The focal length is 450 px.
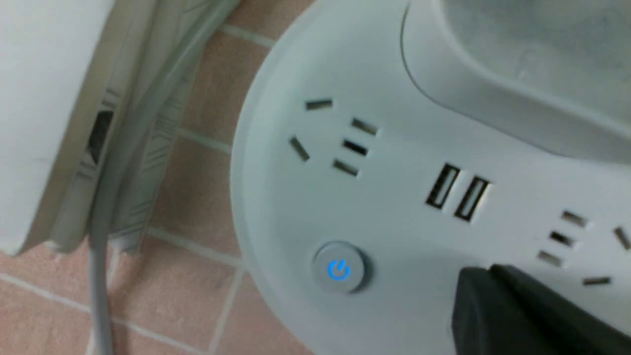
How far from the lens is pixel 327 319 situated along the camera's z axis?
0.133 meters

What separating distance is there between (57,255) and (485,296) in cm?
15.6

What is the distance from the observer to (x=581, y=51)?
0.117 metres

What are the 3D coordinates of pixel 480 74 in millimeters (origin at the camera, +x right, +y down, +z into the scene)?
(22, -16, 64)

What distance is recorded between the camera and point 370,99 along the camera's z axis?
119 millimetres

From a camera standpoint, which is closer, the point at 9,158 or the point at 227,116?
the point at 9,158

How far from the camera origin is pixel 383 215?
0.124m

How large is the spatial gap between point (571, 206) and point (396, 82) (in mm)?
57

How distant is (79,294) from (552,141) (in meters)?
0.170

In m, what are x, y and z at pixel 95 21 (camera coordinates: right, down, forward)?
(-0.061, -0.044, 0.120)

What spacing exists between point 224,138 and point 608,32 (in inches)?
4.64

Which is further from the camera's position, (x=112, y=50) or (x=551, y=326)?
(x=112, y=50)

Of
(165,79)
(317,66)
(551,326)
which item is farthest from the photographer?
(165,79)

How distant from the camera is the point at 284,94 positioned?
0.401ft

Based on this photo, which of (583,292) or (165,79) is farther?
(165,79)

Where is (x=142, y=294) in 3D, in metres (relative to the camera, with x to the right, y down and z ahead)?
(-0.069, 0.041, 0.169)

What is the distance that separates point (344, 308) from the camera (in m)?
0.131

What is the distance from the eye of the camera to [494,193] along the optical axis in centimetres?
12.1

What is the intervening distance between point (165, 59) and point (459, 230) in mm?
107

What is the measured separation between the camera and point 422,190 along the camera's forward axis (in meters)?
0.122

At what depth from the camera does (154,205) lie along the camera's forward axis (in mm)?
163

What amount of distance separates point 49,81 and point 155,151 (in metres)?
0.040

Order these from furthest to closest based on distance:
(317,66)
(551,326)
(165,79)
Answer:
(165,79) > (317,66) > (551,326)
